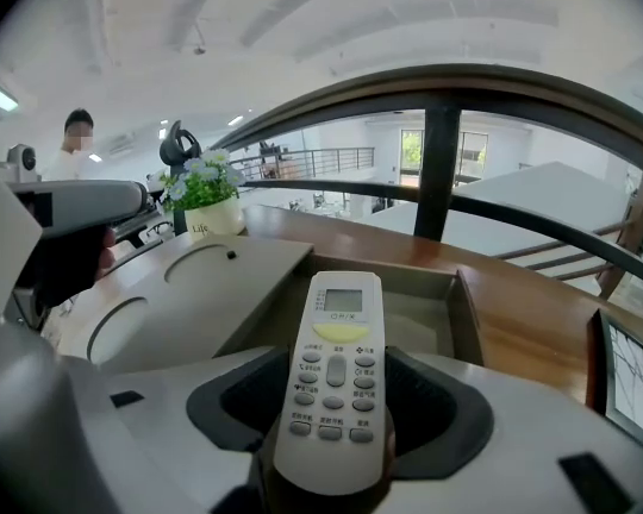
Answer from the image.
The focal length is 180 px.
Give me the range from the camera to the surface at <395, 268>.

I'd estimate 151 mm.

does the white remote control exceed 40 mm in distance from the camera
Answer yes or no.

yes

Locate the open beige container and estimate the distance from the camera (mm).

<424, 312>, 141 mm

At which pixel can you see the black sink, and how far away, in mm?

The camera can't see the black sink from here.

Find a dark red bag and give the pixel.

I don't see a dark red bag.

